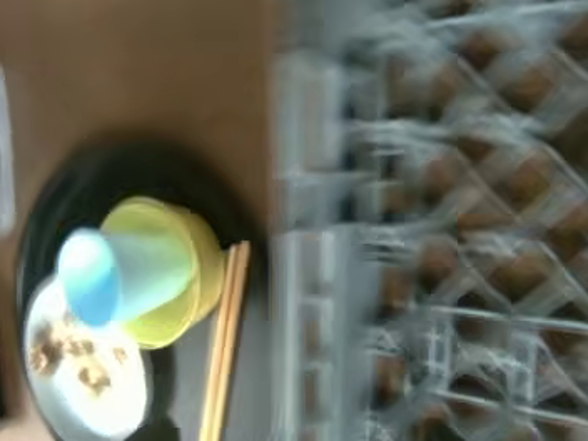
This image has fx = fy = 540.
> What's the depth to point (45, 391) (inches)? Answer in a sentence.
The z-distance from the camera to point (45, 391) is 22.8 inches.
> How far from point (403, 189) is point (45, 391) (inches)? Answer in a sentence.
A straight line from point (45, 391) to point (403, 189) would be 18.0 inches long.
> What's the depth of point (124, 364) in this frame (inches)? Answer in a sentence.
The photo places point (124, 364) at a depth of 20.3 inches.
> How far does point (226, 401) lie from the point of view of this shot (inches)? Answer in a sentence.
Looking through the camera, point (226, 401) is about 18.1 inches away.
